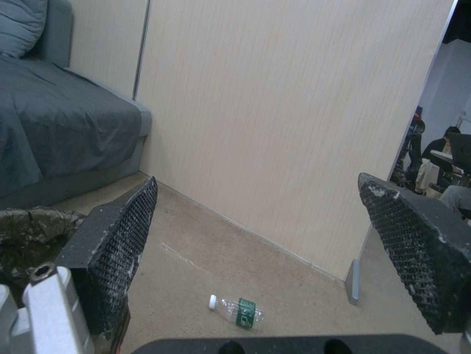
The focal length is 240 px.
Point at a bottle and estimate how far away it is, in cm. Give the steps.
Pixel: (243, 312)
Edge pixels: (209, 301), (263, 320)
Apparent span = √((263 − 209)² + (320 − 301)²) = 57 px
Actual span ≈ 19.3 cm
Distance from the camera = focal length × actual span ÷ apparent span = 240 × 19.3 ÷ 57 = 81.3 cm
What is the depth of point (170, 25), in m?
1.230
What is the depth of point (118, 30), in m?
1.304
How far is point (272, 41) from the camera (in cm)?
111.4
